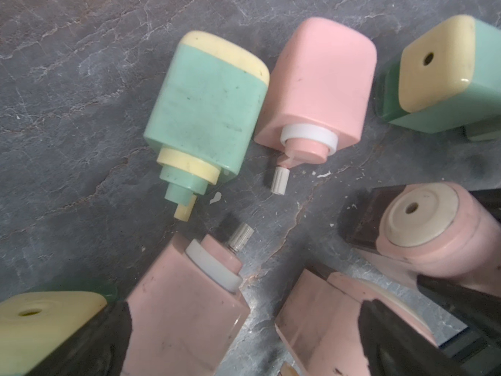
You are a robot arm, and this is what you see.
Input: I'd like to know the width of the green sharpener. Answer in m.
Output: Around 0.051 metres across.
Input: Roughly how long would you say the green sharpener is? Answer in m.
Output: close to 0.086 metres
